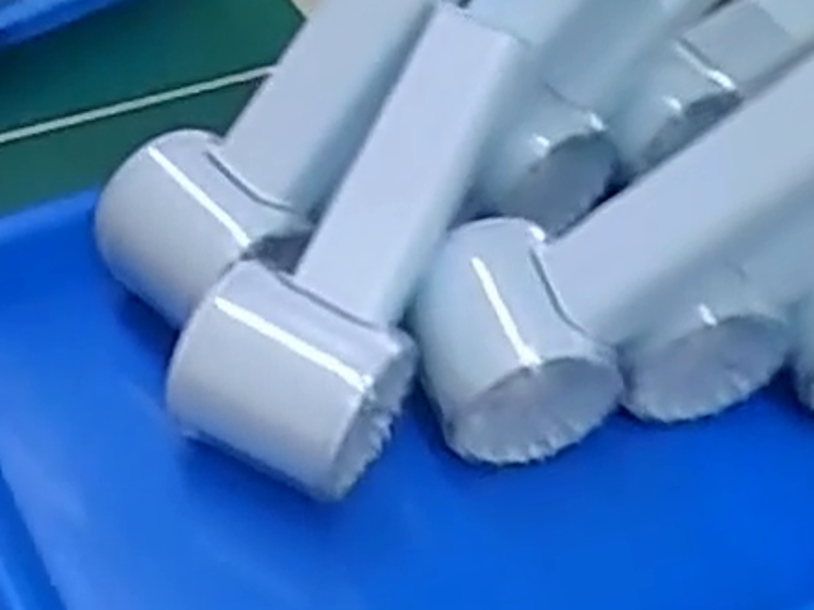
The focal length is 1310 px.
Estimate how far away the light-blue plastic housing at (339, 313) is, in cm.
39.6
